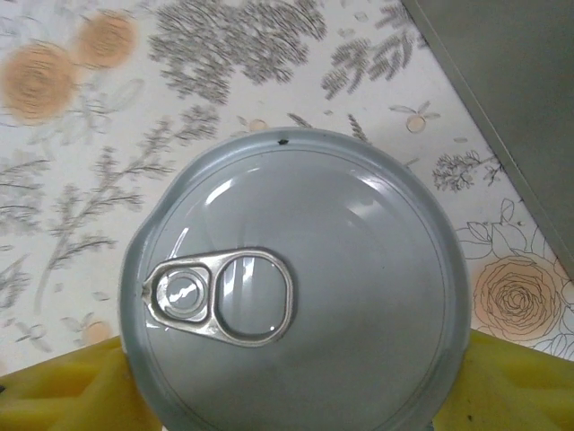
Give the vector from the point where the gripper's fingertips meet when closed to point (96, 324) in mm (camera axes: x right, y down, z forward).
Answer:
(-95, 18, 73)

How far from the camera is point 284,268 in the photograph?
0.074 metres

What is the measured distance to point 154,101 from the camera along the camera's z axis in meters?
0.170

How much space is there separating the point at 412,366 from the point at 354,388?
1.3 cm

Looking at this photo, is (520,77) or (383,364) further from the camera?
(520,77)

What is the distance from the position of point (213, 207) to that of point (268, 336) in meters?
0.030

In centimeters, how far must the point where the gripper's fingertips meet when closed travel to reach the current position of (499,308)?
11.0

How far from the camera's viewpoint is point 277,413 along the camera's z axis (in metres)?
0.072

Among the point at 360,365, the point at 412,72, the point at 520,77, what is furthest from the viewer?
the point at 412,72

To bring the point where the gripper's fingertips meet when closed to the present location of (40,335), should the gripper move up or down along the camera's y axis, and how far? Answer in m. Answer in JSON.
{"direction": "down", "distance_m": 0.024}

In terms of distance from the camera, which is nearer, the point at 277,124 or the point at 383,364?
the point at 383,364

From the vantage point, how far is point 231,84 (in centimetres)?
16.8

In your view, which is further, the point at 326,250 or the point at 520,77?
the point at 520,77

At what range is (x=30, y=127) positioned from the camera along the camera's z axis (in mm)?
174

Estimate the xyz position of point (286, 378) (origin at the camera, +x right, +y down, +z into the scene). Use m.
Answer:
(-0.001, 0.034, 0.072)

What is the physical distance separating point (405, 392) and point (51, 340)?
171 mm

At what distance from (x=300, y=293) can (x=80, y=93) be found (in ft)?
0.542

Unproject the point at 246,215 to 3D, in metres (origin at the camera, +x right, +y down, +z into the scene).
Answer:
(-0.010, 0.000, 0.077)

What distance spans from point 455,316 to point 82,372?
7.9 centimetres

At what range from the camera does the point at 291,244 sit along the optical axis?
0.247 feet

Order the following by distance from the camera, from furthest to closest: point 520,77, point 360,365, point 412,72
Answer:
point 412,72 > point 520,77 > point 360,365

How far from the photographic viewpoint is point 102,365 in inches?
2.83

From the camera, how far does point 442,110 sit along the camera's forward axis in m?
0.161

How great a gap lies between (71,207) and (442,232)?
0.170 meters

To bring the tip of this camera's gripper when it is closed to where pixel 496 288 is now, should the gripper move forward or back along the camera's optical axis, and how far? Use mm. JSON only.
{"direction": "forward", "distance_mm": 61}

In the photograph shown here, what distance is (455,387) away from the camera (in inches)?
3.02

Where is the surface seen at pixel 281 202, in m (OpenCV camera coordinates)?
(-0.002, -0.003, 0.077)
